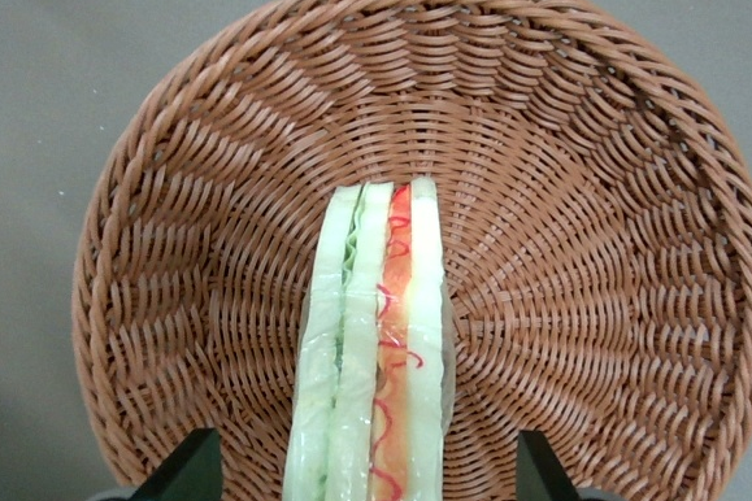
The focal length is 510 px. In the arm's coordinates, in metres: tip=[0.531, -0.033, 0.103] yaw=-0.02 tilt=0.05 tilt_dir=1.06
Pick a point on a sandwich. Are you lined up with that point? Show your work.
Sandwich: at (376, 374)
Spot straight below the gripper: (372, 437)
Error right in the image ~ 0.002 m
Error up in the image ~ 0.019 m
Image right, in the arm's axes = (cos(yaw), sin(yaw)) = (cos(-0.02), sin(-0.02)) = (1.000, -0.020)
Image up, in the arm's axes = (-sin(yaw), cos(yaw)) = (0.020, 1.000)
Move = error right * image right + error up * image up = 0.002 * (1.000, -0.020) + 0.019 * (0.020, 1.000) = (0.002, 0.019) m
New position = tip + move = (0.531, -0.033) + (0.002, 0.019) = (0.533, -0.014) m
Distance to move = sqrt(0.002**2 + 0.019**2) = 0.019 m
Lined up (within 0.02 m)? 0.019 < 0.02, so yes
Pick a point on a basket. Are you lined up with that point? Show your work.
Basket: at (614, 257)
Spot straight below the gripper: (372, 437)
Error right in the image ~ 0.116 m
Error up in the image ~ 0.049 m
Image right, in the arm's axes = (cos(yaw), sin(yaw)) = (cos(-0.02), sin(-0.02)) = (1.000, -0.020)
Image up, in the arm's axes = (-sin(yaw), cos(yaw)) = (0.020, 1.000)
Move = error right * image right + error up * image up = 0.116 * (1.000, -0.020) + 0.049 * (0.020, 1.000) = (0.117, 0.047) m
New position = tip + move = (0.531, -0.033) + (0.117, 0.047) = (0.648, 0.014) m
Distance to move = sqrt(0.117**2 + 0.047**2) = 0.126 m
Lined up (within 0.02 m)? 0.126 >= 0.02, so no
